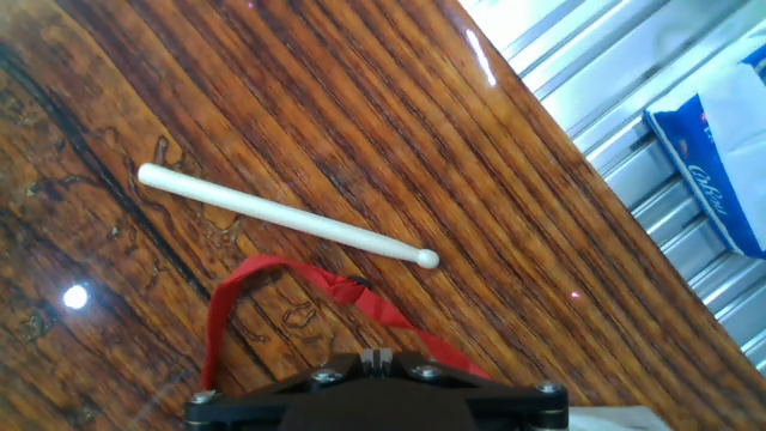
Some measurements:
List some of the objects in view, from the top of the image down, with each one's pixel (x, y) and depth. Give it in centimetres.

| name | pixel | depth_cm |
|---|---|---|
| blue and white packet | [712, 125] | 37.5 |
| white drumstick | [151, 175] | 38.2 |
| red fabric strap | [341, 290] | 39.8 |

